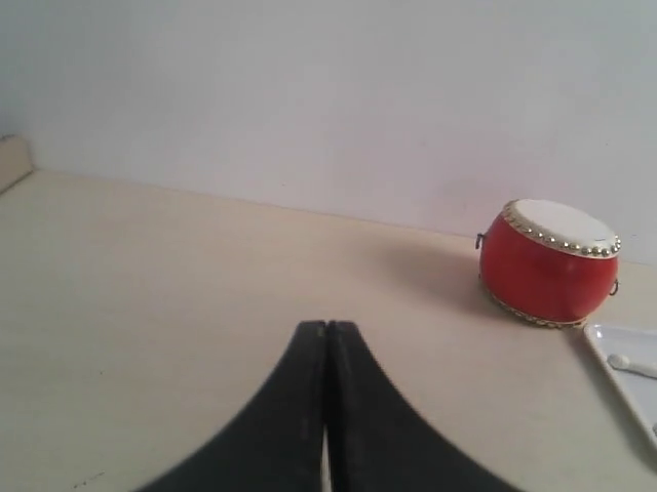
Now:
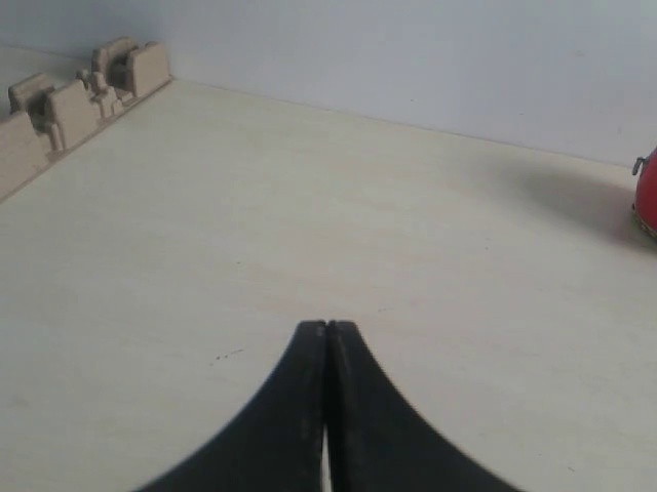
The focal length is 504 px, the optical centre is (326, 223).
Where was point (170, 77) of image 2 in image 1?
[33, 168]
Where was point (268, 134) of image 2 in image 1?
[140, 225]
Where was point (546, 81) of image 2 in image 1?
[400, 167]
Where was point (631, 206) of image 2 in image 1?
[478, 276]
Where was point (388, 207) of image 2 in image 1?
[263, 294]
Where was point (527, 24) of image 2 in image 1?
[378, 119]
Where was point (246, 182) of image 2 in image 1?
[114, 280]
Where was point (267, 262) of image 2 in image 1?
[134, 368]
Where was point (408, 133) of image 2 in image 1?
[282, 216]
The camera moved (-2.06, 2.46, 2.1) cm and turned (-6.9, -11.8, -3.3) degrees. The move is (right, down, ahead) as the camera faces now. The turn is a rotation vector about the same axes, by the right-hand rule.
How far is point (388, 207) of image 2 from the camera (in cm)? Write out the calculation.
Same point in image 1: (263, 294)
Lens distortion: small
With the camera's turn undone = (263, 294) rotated by (6.9, 11.8, 3.3) degrees = (365, 232)
Parallax in y = 232 - 207 = 25 px
Pixels from centre = 232 - 223 = 9 px
Depth = (focal length × move down - pixels from centre × move ahead) / parallax = (504 × 2.46 - 9 × 2.1) / 25 = (1239.84 - 18.9) / 25 = 1220.94 / 25 = 48.8 cm
